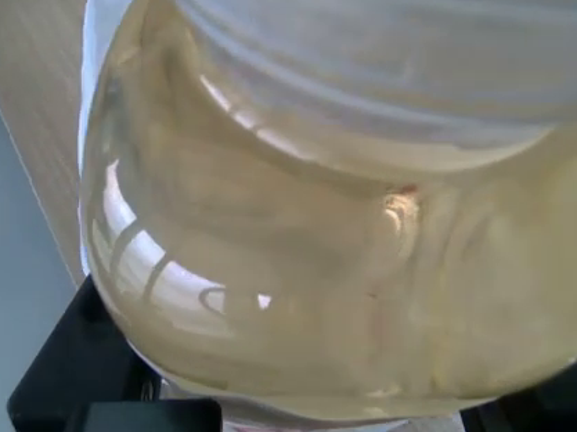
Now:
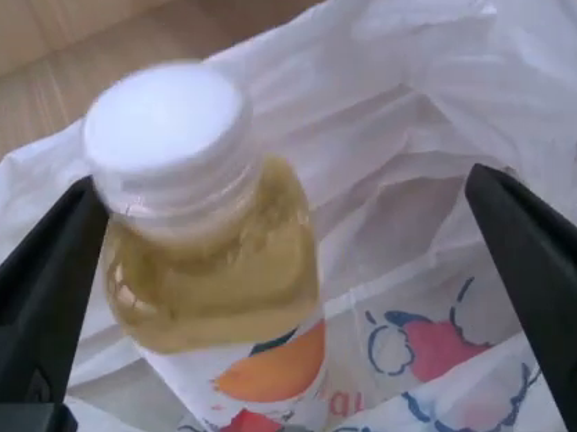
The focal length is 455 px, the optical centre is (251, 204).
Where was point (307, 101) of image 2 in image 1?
out of view
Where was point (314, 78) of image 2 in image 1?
out of view
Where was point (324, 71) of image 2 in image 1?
out of view
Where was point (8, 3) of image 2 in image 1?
out of view
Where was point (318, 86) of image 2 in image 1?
out of view
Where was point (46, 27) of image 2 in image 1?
out of view
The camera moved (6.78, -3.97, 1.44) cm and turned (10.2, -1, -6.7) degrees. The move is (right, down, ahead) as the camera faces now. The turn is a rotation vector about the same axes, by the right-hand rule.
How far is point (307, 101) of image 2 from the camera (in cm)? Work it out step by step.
Match in image 1: out of view, so can't triangulate
Depth ≈ 25.0 cm
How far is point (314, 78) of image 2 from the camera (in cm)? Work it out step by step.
Match in image 1: out of view, so can't triangulate
Depth ≈ 24.6 cm
